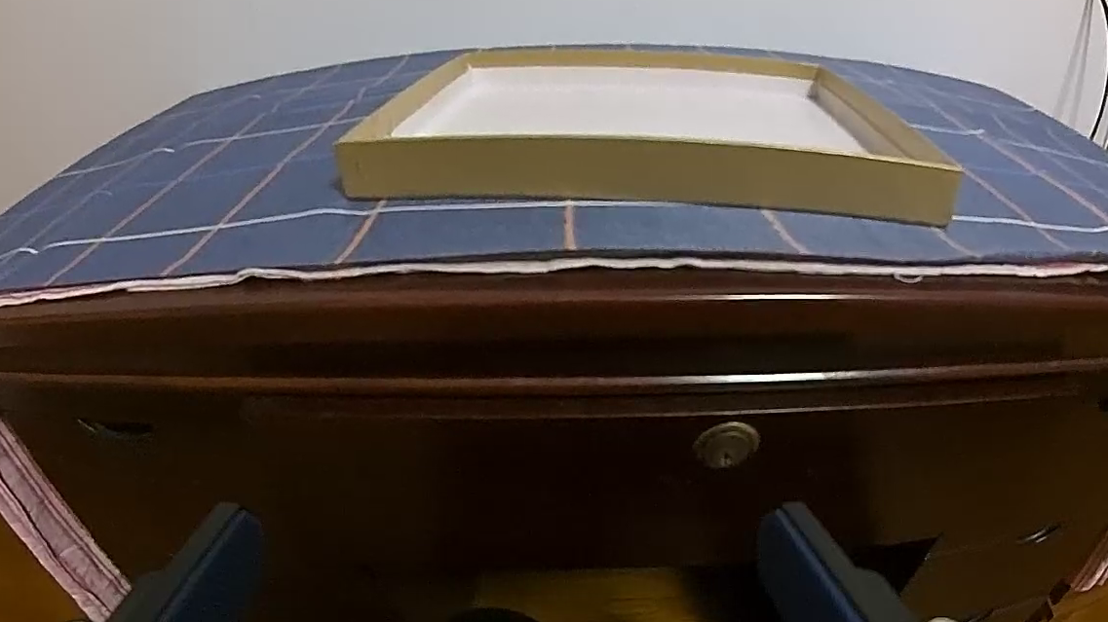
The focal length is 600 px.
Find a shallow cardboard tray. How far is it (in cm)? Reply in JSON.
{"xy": [643, 175], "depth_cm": 26.3}
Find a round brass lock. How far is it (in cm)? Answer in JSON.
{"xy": [725, 445], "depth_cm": 24.7}
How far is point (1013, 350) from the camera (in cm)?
21.5
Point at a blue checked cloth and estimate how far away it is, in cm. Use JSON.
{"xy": [184, 218], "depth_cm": 31.3}
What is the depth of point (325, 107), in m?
0.497
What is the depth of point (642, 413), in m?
0.241
